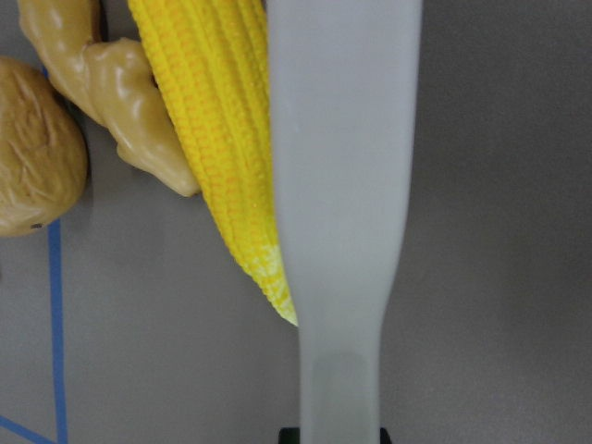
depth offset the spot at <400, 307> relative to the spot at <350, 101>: 10.6 centimeters
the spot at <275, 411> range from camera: 23.9 centimeters
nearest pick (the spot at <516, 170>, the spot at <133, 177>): The spot at <516, 170>
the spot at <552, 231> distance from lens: 16.9 centimeters
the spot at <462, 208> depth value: 17.9 centimeters
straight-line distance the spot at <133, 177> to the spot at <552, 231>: 20.5 centimeters
